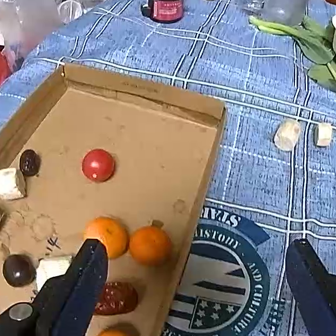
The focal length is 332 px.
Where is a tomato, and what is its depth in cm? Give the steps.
Position in the image: (97, 164)
Endpoints: (81, 165), (116, 165)
Size in pixels = 116 − 81 = 35 px
Real size ≈ 3.2 cm
Depth = focal length × real size ÷ size in pixels = 332 × 3.2 ÷ 35 = 30.4 cm
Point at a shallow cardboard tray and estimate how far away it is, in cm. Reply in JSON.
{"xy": [144, 101], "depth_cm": 37.6}
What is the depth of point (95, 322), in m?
0.229
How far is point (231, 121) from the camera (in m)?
0.387
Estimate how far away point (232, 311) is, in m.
0.252
